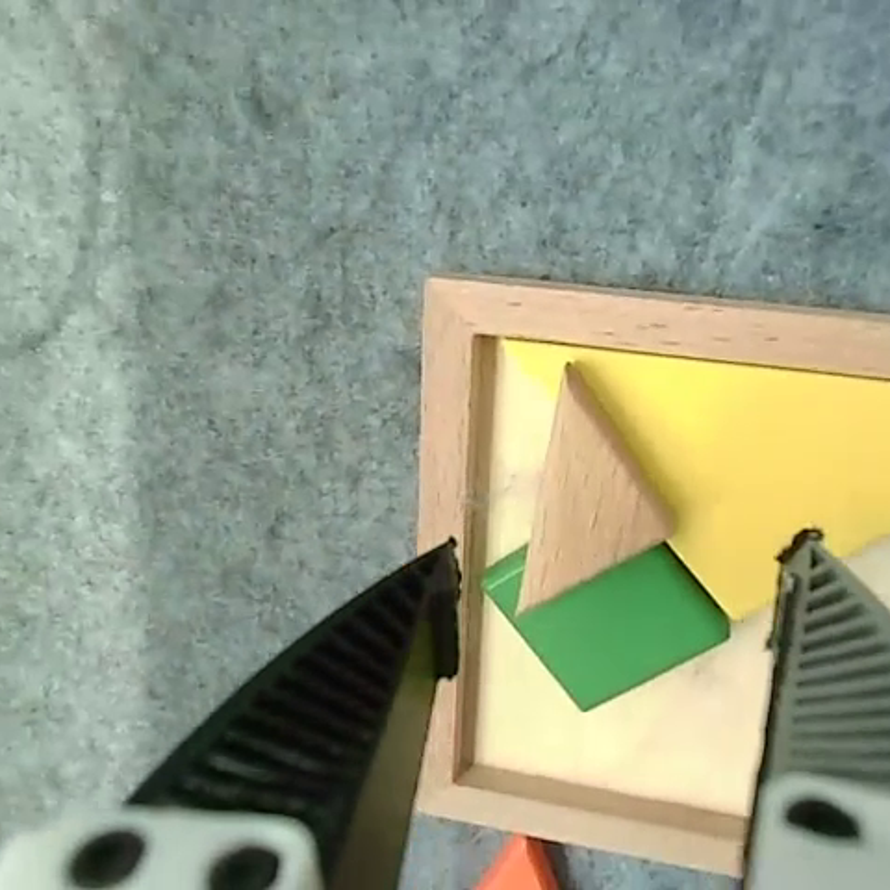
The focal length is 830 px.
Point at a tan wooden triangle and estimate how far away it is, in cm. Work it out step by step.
Location: (590, 503)
Edge pixels: (541, 486), (666, 506)
Size in pixels = √((666 - 541)² + (506 - 486)²) = 127 px
Actual size ≈ 2.3 cm
Depth = focal length · actual size / size in pixels = 830 · 2.3 / 127 = 15.0 cm
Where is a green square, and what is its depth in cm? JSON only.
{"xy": [618, 629], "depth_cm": 16.2}
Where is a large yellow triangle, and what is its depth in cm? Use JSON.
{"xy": [822, 447], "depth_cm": 14.2}
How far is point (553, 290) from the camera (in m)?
0.143
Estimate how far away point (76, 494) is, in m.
0.190
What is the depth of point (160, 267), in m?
0.166
